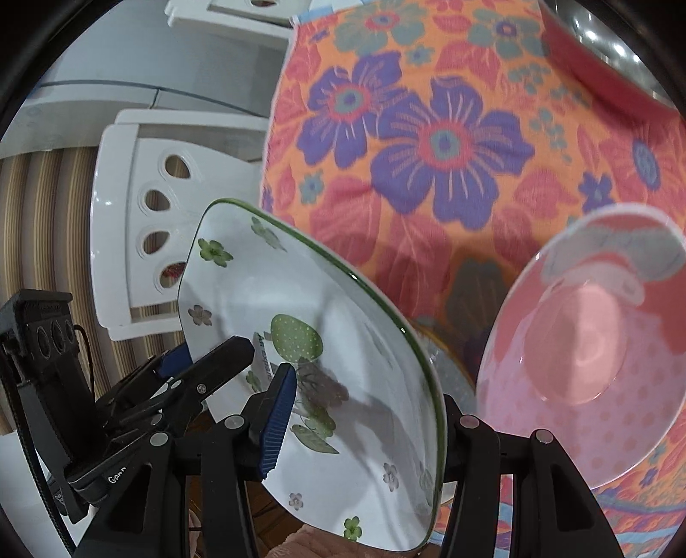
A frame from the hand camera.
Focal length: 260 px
Relative to the camera, the spot at (318, 218) sits at a depth of 20.6 centimeters.
Seen from the camera, the spot at (431, 285) lies at a depth of 16.8 centimeters.
The direct distance between the spot at (197, 322) and the spot at (208, 368) works out to 5.1 centimeters.
Given the spot at (552, 389) and the spot at (367, 155), the farther one from the lens is the spot at (367, 155).
Measured from the camera, the closer of the spot at (197, 322) and the spot at (208, 368) is the spot at (208, 368).
Along the camera's viewing axis, the spot at (514, 184) is 12.5 centimeters out.
The spot at (431, 285) lies at a distance from the spot at (318, 218) of about 10.5 centimeters.
